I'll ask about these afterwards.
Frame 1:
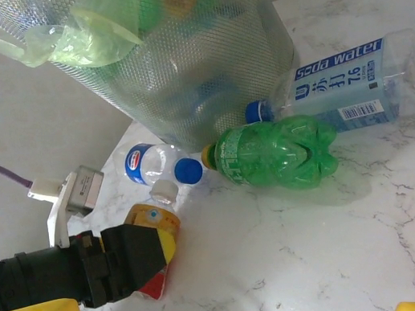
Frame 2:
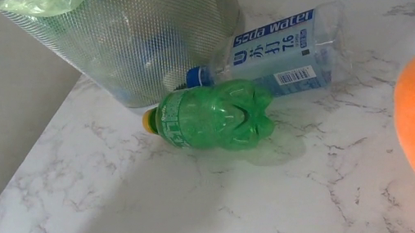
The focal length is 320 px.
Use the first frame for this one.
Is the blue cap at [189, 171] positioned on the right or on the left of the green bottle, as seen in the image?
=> left
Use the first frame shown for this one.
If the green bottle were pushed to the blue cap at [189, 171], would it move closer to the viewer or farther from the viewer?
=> farther
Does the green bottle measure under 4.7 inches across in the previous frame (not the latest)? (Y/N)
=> Y
